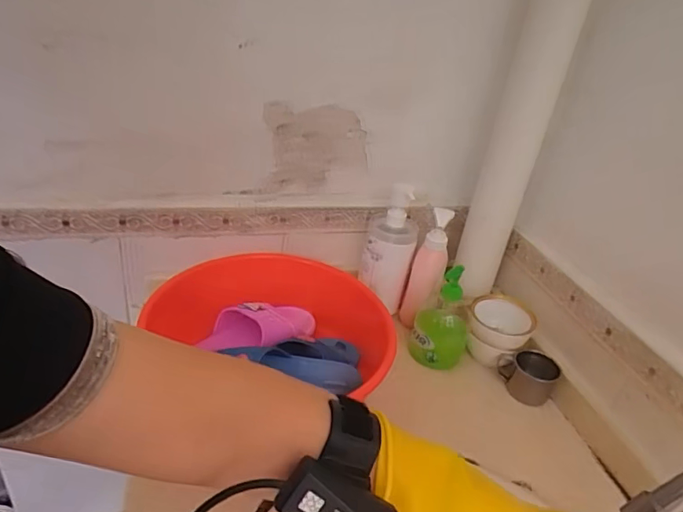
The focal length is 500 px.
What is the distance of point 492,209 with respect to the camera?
0.74 m

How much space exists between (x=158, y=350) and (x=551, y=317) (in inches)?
25.22

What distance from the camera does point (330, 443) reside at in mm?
311

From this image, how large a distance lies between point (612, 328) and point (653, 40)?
43.8cm

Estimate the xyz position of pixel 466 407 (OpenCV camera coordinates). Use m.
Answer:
(0.191, 0.232, 0.759)

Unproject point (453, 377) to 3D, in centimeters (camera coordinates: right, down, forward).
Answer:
(17.8, 19.3, 79.1)

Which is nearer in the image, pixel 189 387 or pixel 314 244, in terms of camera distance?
pixel 189 387

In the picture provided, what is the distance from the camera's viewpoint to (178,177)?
740mm

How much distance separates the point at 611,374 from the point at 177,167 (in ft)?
2.20

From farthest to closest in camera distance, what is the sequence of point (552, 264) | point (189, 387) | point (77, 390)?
point (552, 264) → point (189, 387) → point (77, 390)

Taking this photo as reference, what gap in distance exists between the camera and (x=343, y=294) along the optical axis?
2.507 feet

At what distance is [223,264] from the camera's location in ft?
2.52

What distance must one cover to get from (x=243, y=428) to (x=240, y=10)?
54.1cm

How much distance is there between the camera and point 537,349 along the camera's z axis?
2.500 ft

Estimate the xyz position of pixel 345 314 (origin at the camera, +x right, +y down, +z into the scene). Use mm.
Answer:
(5, 91, 771)

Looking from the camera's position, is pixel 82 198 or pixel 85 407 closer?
pixel 85 407

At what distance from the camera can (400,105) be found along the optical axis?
758mm

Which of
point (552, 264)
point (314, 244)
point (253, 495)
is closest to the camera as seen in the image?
point (253, 495)

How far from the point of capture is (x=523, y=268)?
0.83 meters

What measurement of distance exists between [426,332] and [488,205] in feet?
0.70

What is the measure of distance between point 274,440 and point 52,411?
0.12 metres

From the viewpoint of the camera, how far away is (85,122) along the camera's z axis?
66.8 cm

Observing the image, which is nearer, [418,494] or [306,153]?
[418,494]
